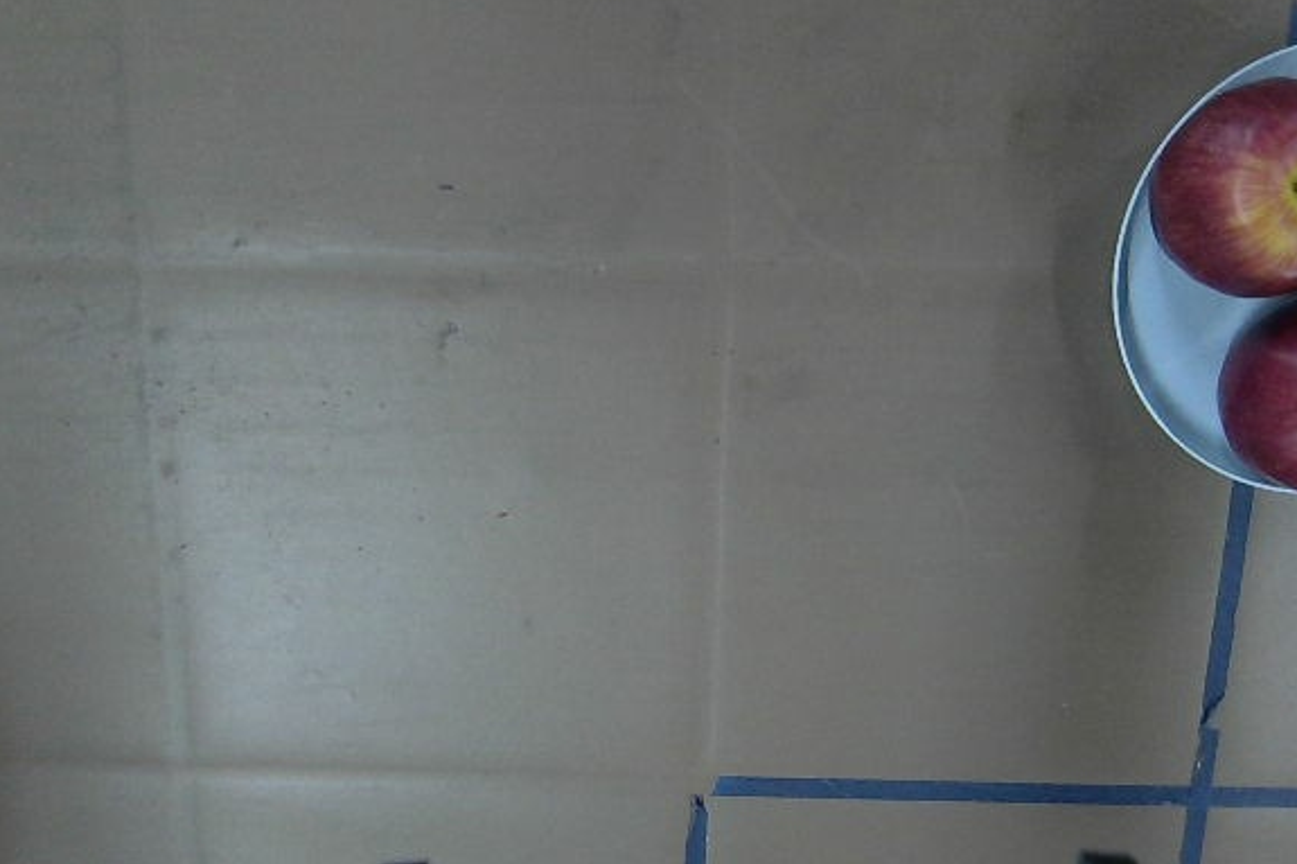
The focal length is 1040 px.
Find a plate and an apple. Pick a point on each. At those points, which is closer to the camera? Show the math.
Plate: at (1178, 325), depth ≈ 43.9 cm
Apple: at (1268, 183), depth ≈ 36.8 cm
Comparison: 36.8 < 43.9
Answer: apple
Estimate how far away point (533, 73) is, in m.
0.429
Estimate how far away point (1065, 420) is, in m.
0.457
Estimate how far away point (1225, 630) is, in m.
0.477
